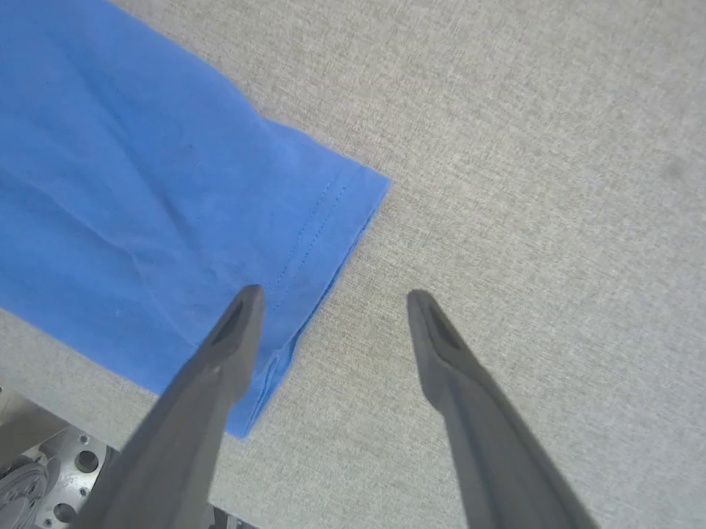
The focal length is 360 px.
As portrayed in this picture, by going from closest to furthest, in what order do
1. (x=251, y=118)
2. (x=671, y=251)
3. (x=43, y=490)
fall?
(x=251, y=118) < (x=671, y=251) < (x=43, y=490)

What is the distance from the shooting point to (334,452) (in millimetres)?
165

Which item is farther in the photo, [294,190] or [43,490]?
[43,490]

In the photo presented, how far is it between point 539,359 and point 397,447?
73 millimetres

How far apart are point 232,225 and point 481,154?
0.106 meters

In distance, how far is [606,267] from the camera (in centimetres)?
16.1

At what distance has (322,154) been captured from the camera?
0.143m

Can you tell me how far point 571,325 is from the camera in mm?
163

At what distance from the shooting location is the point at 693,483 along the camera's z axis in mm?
174

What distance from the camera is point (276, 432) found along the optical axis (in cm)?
16.4

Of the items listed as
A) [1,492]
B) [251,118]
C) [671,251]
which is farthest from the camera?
[1,492]

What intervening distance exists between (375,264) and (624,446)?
14.0 cm

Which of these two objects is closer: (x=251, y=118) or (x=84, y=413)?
(x=251, y=118)

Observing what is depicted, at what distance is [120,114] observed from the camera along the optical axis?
139mm

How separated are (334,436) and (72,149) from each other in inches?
6.55

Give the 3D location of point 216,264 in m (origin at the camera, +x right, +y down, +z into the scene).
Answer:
(-0.056, 0.000, 0.146)

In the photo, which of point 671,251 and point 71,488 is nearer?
point 671,251

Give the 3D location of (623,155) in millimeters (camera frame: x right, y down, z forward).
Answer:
(111, -45, 157)

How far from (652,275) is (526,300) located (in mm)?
55

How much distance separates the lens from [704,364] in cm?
16.9

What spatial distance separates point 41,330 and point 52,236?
0.166 feet

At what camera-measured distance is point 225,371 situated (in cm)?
7.7

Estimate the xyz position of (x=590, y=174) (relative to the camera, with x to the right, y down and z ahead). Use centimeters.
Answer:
(9.7, -3.7, 15.7)
